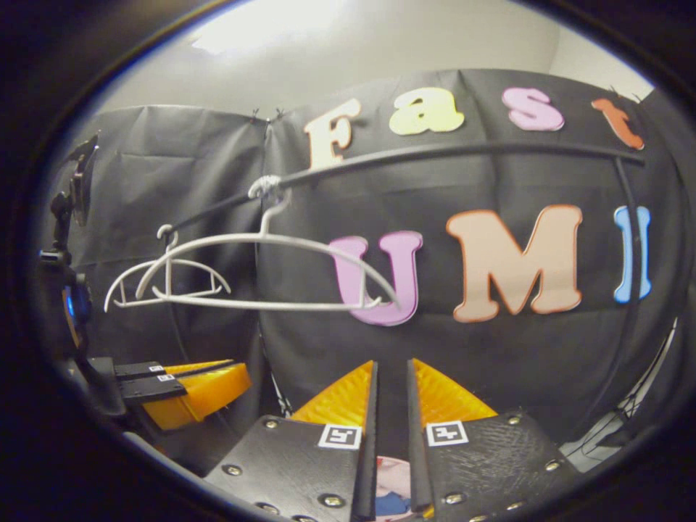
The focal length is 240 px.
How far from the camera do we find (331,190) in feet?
2.35

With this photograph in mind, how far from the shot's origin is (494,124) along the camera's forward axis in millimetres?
435

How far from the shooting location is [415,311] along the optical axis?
573 mm

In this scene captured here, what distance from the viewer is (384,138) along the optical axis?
615 millimetres

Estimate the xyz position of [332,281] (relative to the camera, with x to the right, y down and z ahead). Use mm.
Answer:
(-48, 69, 690)

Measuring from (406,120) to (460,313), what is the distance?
0.65 m

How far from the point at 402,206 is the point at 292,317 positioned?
52.6 centimetres

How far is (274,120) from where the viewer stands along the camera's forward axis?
3.100 feet

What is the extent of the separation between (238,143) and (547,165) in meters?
1.16

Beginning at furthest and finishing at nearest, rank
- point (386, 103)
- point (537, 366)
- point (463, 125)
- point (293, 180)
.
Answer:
point (386, 103)
point (463, 125)
point (537, 366)
point (293, 180)

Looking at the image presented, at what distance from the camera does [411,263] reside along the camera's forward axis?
571 millimetres

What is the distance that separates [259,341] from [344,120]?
0.97m

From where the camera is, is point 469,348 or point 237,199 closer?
point 237,199

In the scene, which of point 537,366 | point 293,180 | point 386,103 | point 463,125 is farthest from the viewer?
point 386,103

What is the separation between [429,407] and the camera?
7.6cm

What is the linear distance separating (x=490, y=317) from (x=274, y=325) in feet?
2.26

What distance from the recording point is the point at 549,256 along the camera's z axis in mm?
367

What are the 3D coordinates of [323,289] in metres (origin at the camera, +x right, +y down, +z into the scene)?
(-0.076, 0.098, 0.701)

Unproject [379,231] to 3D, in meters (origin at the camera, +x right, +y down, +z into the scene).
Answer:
(0.084, -0.090, 0.618)

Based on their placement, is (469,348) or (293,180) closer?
(293,180)

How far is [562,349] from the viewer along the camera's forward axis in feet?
1.15

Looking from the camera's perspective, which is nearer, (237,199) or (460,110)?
(237,199)

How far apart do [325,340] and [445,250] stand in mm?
471
